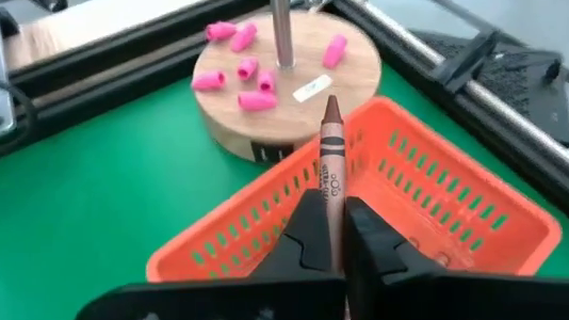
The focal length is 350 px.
(1) Please report the distance between the lens and the surface at [263, 67].
Solution: approx. 24.6 cm
(2) Find the distance between the brown crayon @ [331, 163] and the camera.
Solution: approx. 9.9 cm
(3) ok so the surface at [564, 157] and the surface at [210, 245], which one is further away from the camera in this shot
Solution: the surface at [564, 157]
(4) What depth does the camera see the orange tray @ [458, 217] at?
Solution: approx. 18.5 cm
(5) the surface at [492, 249] further from lens than the surface at [314, 9]
Solution: no
(6) Can you tell me which is farther away, the surface at [549, 73] or the surface at [150, 30]?
Solution: the surface at [549, 73]
